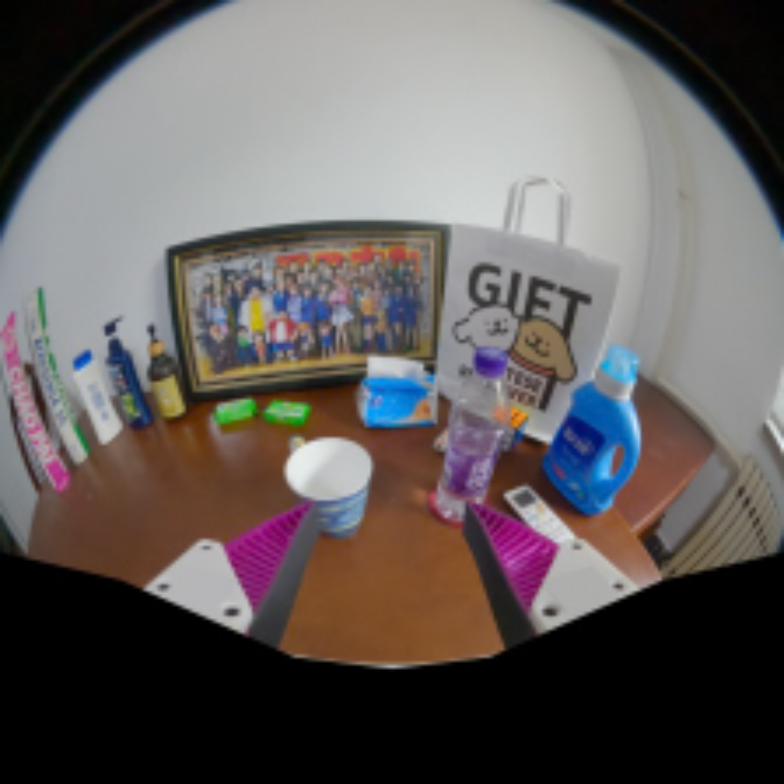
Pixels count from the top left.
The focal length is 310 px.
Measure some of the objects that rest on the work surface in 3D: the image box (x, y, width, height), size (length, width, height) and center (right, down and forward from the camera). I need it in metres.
1. white blue paper cup: [284, 438, 90, 101]; [0.096, 0.090, 0.112]; [-0.069, 0.125, 0.350] m

